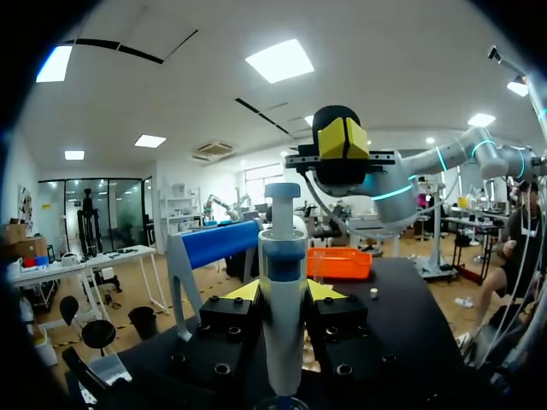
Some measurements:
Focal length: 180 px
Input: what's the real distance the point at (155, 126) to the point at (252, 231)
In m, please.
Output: Approximately 3.259 m.
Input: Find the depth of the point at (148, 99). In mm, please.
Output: About 1567 mm from the camera.
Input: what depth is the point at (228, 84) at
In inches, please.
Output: I'd say 70.4 in.
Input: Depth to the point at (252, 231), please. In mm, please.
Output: About 491 mm.
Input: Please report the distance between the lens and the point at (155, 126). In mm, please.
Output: Depth: 2347 mm.
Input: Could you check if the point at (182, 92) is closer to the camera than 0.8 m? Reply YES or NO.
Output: NO
